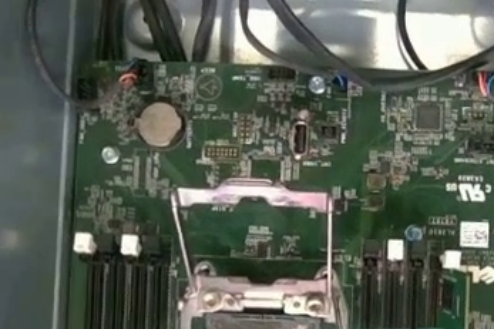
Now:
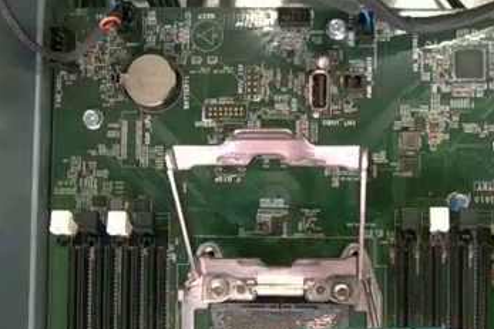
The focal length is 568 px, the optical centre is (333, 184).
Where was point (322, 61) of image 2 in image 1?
[303, 114]
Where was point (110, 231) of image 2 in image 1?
[123, 251]
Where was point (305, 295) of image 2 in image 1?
[284, 308]
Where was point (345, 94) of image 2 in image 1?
[322, 140]
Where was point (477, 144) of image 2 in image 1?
[433, 185]
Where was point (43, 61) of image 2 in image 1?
[70, 107]
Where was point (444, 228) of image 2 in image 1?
[400, 257]
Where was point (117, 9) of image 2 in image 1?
[134, 66]
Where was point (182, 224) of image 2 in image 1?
[183, 247]
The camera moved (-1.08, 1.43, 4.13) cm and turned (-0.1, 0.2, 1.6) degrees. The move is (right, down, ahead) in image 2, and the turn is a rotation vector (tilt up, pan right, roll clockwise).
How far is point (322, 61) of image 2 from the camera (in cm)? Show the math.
In image 1: (303, 114)
Lens distortion: small
Corrected for the turn = (303, 114) rotated by (0.1, -0.2, -1.6) degrees = (299, 114)
Disparity in y = 114 - 61 = 53 px
Pixels from centre = 114 - 184 = -70 px
Depth = (focal length * move down - pixels from centre * move ahead) / disparity = (568 * 1.43 - (-70) * 4.13) / 53 = (812.24 - (-289.1)) / 53 = 1101.34 / 53 = 20.8 cm
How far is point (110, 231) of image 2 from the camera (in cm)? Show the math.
In image 1: (123, 251)
Lens distortion: small
Corrected for the turn = (123, 251) rotated by (0.1, -0.2, -1.6) degrees = (123, 256)
Disparity in y = 256 - 231 = 25 px
Pixels from centre = 256 - 184 = 72 px
Depth = (focal length * move down - pixels from centre * move ahead) / disparity = (568 * 1.43 - 72 * 4.13) / 25 = (812.24 - 297.36) / 25 = 514.88 / 25 = 20.6 cm
